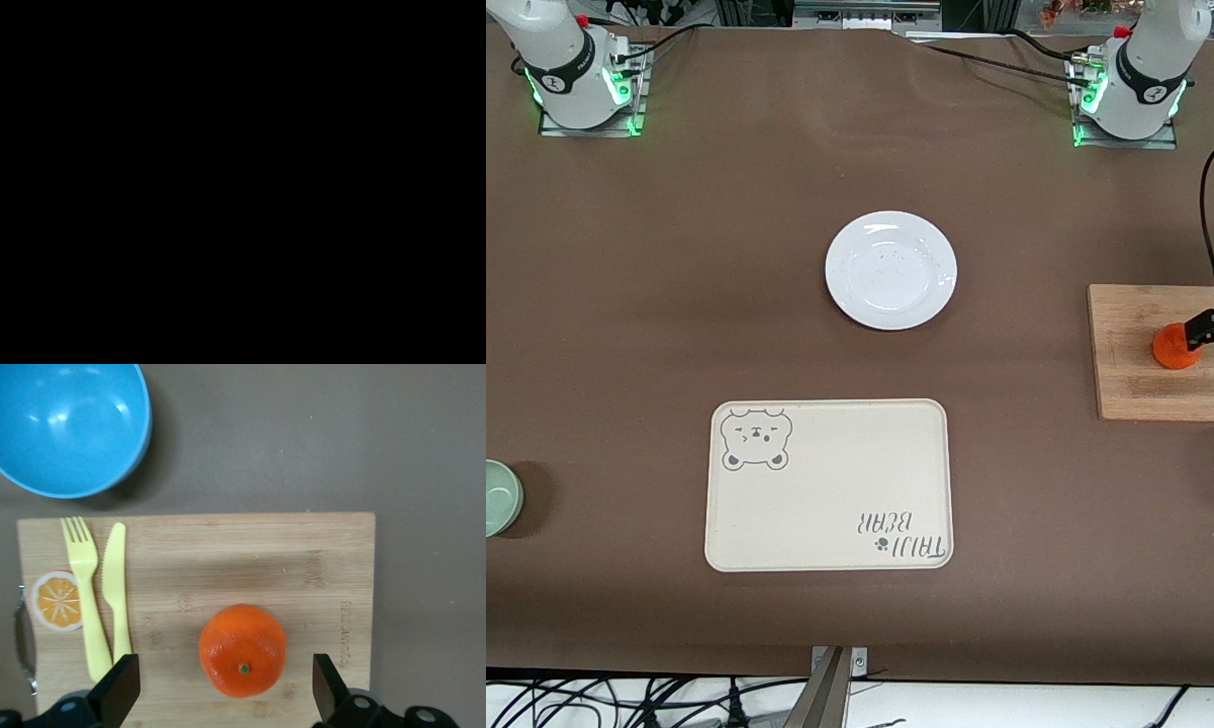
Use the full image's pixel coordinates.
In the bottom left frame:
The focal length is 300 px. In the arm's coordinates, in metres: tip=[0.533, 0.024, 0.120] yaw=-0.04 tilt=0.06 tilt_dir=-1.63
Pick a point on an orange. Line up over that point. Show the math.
Orange: at (243, 651)
Where the gripper would land: (233, 603)
Offset right in the picture ≈ 0.008 m
Offset up in the picture ≈ -0.026 m
Picture right, in the arm's axes = (cos(yaw), sin(yaw)) = (cos(-0.04), sin(-0.04)) = (0.999, -0.040)
Picture up, in the arm's axes = (-sin(yaw), cos(yaw)) = (0.040, 0.999)
Move = offset right × picture right + offset up × picture up = 0.008 × (0.999, -0.040) + (-0.026) × (0.040, 0.999) = (0.007, -0.026) m
Target = tip + move = (0.533, 0.024) + (0.007, -0.026) = (0.540, -0.002) m
Distance to move = √(0.007² + (-0.026)²) = 0.027 m
Already lined up (within 0.02 m)? 0.027 ≥ 0.02, so no
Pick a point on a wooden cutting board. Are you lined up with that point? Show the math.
Wooden cutting board: at (303, 561)
Where the gripper would land: (233, 603)
Offset right in the picture ≈ 0.066 m
Offset up in the picture ≈ 0.033 m
Picture right, in the arm's axes = (cos(yaw), sin(yaw)) = (cos(-0.04), sin(-0.04)) = (0.999, -0.040)
Picture up, in the arm's axes = (-sin(yaw), cos(yaw)) = (0.040, 0.999)
Move = offset right × picture right + offset up × picture up = 0.066 × (0.999, -0.040) + 0.033 × (0.040, 0.999) = (0.067, 0.030) m
Target = tip + move = (0.533, 0.024) + (0.067, 0.030) = (0.600, 0.054) m
Distance to move = √(0.067² + 0.030²) = 0.073 m
Lined up (within 0.02 m)? 0.073 ≥ 0.02, so no
